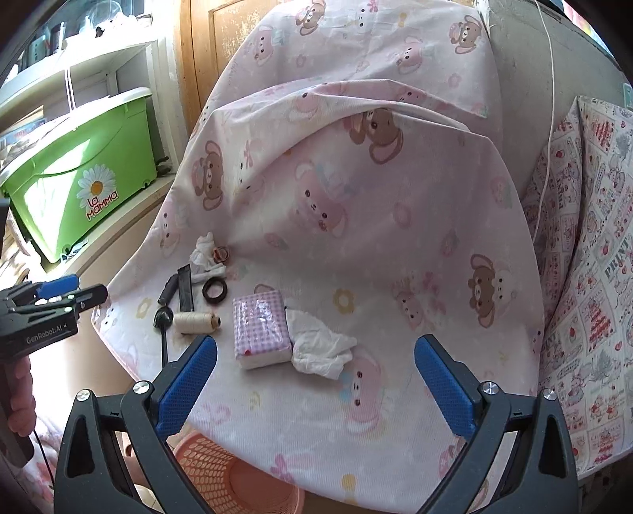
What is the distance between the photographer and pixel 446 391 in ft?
0.238

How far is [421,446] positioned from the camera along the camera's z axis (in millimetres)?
151

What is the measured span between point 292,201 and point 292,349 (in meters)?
0.146

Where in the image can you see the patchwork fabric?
(594, 257)

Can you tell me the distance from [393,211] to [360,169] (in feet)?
0.169

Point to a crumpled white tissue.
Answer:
(320, 348)

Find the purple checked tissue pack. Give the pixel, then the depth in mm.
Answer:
(260, 328), 216 mm

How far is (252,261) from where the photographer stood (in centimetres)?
32.3

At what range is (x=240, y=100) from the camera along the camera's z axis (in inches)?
10.87

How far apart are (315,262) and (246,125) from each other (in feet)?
0.586

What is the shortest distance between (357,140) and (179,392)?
0.206 m

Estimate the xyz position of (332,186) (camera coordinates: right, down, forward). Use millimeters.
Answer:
(15, -74, 217)

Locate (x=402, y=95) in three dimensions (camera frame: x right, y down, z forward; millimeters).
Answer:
(95, -189, 208)

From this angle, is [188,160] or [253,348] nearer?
[253,348]

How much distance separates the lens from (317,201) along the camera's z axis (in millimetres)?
232

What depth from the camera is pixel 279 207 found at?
10.15 inches

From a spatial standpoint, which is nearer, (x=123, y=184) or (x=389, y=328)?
(x=389, y=328)

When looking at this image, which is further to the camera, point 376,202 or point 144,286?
point 144,286

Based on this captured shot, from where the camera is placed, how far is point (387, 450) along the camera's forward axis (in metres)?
0.153

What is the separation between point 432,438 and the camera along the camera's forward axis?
0.155 meters
